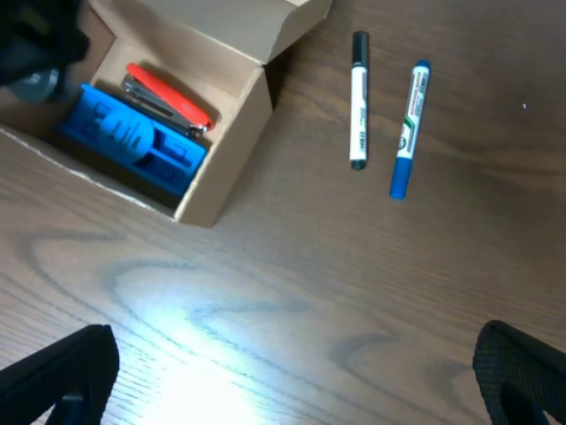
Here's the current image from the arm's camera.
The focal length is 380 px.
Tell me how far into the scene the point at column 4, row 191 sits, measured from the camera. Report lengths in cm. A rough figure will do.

39

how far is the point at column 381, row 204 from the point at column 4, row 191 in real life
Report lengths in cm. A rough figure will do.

38

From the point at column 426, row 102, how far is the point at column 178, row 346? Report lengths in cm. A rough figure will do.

34

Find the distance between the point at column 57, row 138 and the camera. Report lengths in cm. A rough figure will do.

38

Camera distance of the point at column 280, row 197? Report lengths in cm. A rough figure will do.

38

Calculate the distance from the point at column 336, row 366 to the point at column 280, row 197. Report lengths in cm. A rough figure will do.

17

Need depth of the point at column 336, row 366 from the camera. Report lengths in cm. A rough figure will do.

36

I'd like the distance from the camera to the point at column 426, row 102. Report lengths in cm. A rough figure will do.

38

